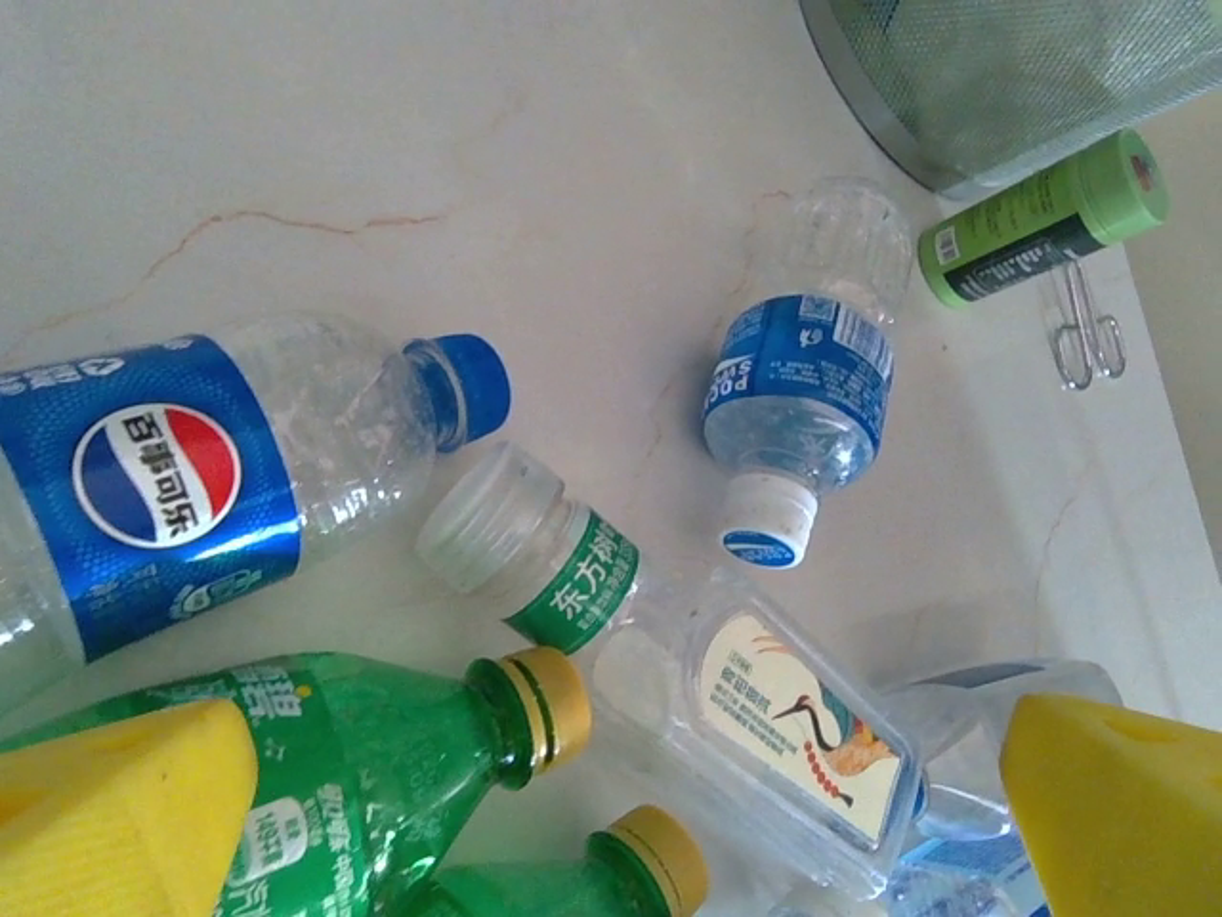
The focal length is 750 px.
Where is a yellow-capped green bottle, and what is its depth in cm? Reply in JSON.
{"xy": [382, 746], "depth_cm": 14.4}
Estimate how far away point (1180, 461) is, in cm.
59.0
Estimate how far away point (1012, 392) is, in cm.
45.1
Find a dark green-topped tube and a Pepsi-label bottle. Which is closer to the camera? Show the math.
Dark green-topped tube: pixel (1041, 220), depth ≈ 37.0 cm
Pepsi-label bottle: pixel (174, 480), depth ≈ 13.6 cm
Depths: 13.6 < 37.0
Closer: Pepsi-label bottle
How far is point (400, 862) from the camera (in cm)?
14.4
